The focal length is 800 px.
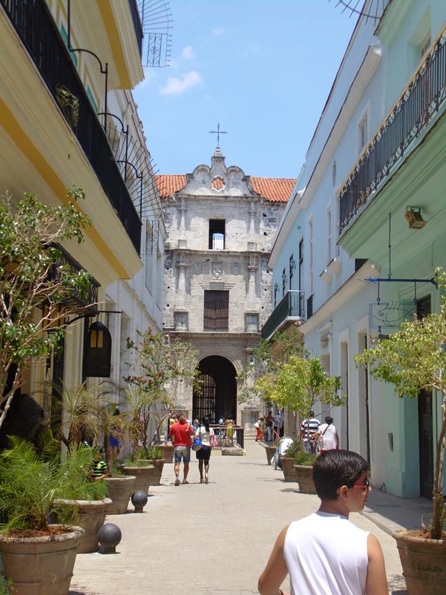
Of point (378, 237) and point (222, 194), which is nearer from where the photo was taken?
point (378, 237)

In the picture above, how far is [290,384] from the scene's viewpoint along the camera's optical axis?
55.6ft

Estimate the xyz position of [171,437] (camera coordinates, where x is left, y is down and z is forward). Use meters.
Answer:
(1.56, 4.27, 24.55)

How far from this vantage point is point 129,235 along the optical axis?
1321cm

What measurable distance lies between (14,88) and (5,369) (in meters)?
2.41

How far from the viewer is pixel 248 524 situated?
11188 millimetres

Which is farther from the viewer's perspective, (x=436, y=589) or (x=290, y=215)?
(x=290, y=215)

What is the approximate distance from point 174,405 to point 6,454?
33.9 m

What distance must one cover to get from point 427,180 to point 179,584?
509 centimetres

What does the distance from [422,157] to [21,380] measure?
5025mm

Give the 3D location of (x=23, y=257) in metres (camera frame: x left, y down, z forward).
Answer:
(1.40, -0.28, 5.64)

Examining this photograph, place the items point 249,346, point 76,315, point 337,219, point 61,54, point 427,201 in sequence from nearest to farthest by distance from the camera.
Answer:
point 61,54 → point 427,201 → point 76,315 → point 337,219 → point 249,346

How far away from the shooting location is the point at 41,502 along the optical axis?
6.19 meters

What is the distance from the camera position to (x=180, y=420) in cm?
1806

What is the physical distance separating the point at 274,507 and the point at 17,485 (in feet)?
24.8

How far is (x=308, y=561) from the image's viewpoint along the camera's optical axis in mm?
2957

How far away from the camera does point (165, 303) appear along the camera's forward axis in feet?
139

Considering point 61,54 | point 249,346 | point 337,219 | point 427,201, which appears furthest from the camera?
point 249,346

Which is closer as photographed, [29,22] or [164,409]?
[29,22]

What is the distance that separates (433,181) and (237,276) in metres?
33.6

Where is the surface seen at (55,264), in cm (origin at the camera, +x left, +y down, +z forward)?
(171, -33, 820)

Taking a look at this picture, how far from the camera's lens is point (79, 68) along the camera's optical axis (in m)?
11.9

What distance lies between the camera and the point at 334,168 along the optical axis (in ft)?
66.7
